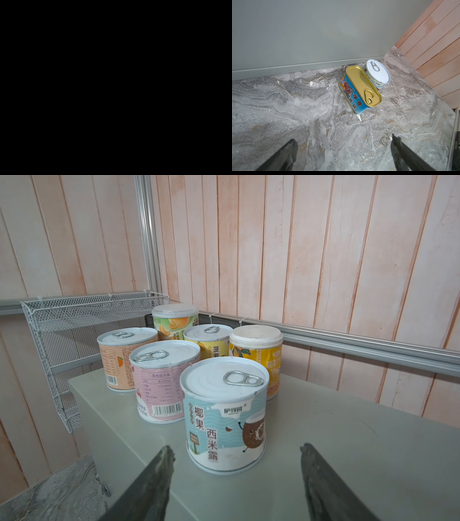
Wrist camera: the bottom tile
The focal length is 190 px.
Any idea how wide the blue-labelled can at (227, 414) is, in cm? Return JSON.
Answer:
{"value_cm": 6.3}
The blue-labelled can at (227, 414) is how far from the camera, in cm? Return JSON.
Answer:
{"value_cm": 13.6}
